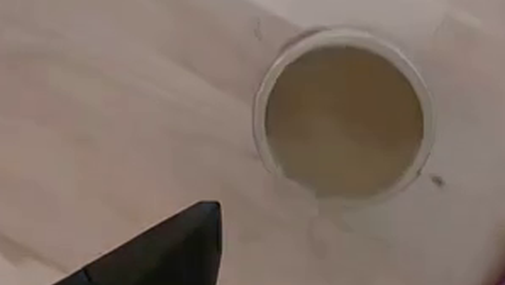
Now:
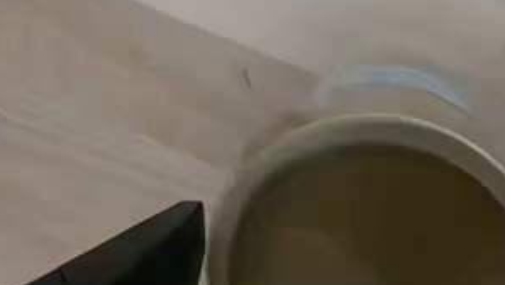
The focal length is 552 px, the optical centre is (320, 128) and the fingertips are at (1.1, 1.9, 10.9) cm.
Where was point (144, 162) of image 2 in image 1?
[175, 85]
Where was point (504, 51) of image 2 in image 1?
[436, 30]
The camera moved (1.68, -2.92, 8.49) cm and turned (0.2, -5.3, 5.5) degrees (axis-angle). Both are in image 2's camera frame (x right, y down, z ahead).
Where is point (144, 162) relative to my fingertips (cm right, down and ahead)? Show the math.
In image 1: (175, 85)
Lens distortion: small
With the camera's turn undone = (175, 85) rotated by (-0.2, 5.3, -5.5) degrees = (225, 99)
Disparity in x = 225 - 144 = 81 px
Pixels from centre = 225 - 320 = -95 px
Depth = (focal length * move right - pixels from centre * move ahead) / disparity = (552 * 1.68 - (-95) * 8.49) / 81 = (927.36 - (-806.55)) / 81 = 1733.91 / 81 = 21.4 cm
Right of the camera = (x - centre x) * depth / focal length = (144 - 320) * 21.4 / 552 = -6.8 cm
Down from the camera = (y - centre y) * depth / focal length = (162 - 128) * 21.4 / 552 = 1.3 cm
From the fingertips = (right, down, depth) - fingertips = (-6.8, 1.3, 21.4) - (1.1, 1.9, 10.9) = (-7.9, -0.6, 10.5) cm
Between the fingers? no
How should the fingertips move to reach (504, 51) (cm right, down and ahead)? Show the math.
In image 1: (436, 30)
Lens distortion: small
With the camera's turn undone = (436, 30) rotated by (-0.2, 5.3, -5.5) degrees = (480, 16)
Disparity in y = 16 - 51 = -35 px
Pixels from centre = 16 - 128 = -112 px
Depth = (focal length * move down - pixels from centre * move ahead) / disparity = (552 * (-2.92) - (-112) * 8.49) / (-35) = (-1611.84 - (-950.88)) / (-35) = -660.96 / (-35) = 18.9 cm
Right of the camera = (x - centre x) * depth / focal length = (504 - 320) * 18.9 / 552 = 6.3 cm
Down from the camera = (y - centre y) * depth / focal length = (51 - 128) * 18.9 / 552 = -2.6 cm
From the fingertips = (right, down, depth) - fingertips = (6.3, -2.6, 18.9) - (1.1, 1.9, 10.9) = (5.2, -4.5, 8.0) cm
Between the fingers? no
